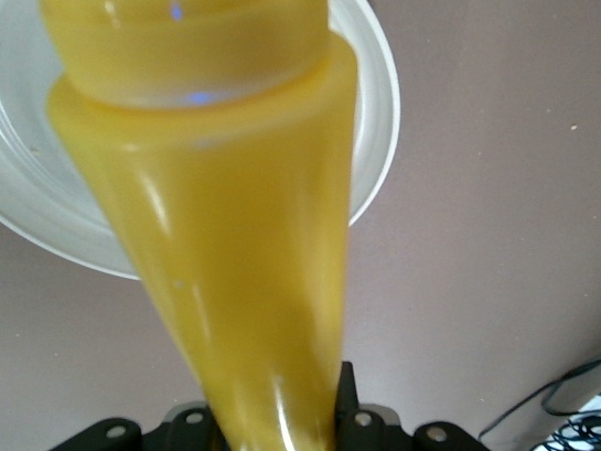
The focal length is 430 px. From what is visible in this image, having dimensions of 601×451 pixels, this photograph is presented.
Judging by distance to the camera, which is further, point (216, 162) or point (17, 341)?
point (17, 341)

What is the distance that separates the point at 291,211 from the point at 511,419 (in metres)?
0.677

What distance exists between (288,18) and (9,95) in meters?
0.129

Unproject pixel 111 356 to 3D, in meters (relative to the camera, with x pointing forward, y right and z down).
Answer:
(0.369, -0.161, 0.112)

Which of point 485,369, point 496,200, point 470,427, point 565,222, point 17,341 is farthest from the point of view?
point 470,427

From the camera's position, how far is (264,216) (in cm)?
9.7

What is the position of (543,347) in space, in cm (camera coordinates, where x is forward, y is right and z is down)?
(45.0, 26.5, 13.4)

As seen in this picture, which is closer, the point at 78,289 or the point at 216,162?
the point at 216,162

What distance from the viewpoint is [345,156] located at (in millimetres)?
209

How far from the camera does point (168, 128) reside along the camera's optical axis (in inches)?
3.64

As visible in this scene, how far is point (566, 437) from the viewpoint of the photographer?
0.643 m

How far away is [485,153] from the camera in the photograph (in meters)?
0.248

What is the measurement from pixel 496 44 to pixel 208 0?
0.479 ft

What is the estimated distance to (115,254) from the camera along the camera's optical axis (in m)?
0.249

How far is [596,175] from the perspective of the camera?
270 mm

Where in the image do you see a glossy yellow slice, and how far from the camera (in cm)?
[229,229], 9.4 cm

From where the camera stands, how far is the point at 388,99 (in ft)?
0.616

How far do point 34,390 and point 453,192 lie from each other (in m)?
0.405
